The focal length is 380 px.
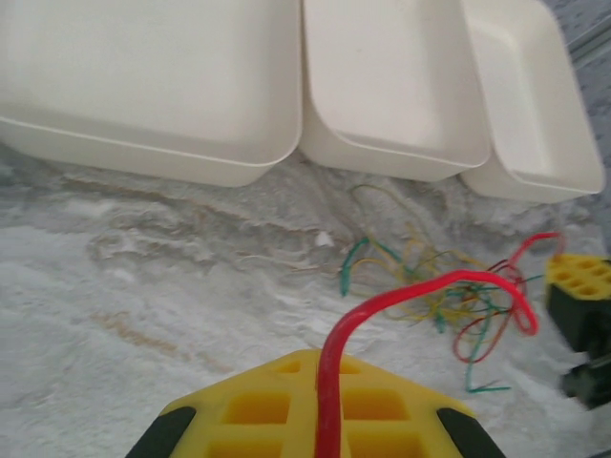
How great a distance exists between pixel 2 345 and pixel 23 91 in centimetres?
20.8

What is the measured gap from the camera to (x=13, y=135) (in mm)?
262

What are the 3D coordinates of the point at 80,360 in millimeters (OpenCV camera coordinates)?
(-177, 101, 286)

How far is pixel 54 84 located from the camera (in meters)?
0.328

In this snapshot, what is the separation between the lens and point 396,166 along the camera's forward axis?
1.412ft

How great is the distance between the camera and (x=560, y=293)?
0.881ft

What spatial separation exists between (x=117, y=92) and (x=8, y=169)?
0.377ft

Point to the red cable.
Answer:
(430, 284)

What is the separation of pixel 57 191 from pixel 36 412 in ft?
0.558

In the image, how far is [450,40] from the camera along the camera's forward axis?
20.93 inches

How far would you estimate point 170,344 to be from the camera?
317 mm

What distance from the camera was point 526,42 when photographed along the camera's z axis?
692 millimetres

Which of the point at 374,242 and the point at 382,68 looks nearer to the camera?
the point at 374,242

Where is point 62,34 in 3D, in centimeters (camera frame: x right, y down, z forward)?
(-22.9, -18.0, 34.2)

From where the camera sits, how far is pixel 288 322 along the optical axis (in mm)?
369

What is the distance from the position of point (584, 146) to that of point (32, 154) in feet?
2.410

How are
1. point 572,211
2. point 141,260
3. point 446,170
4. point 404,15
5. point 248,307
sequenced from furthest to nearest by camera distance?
point 572,211, point 404,15, point 446,170, point 248,307, point 141,260

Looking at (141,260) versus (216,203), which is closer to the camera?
(141,260)
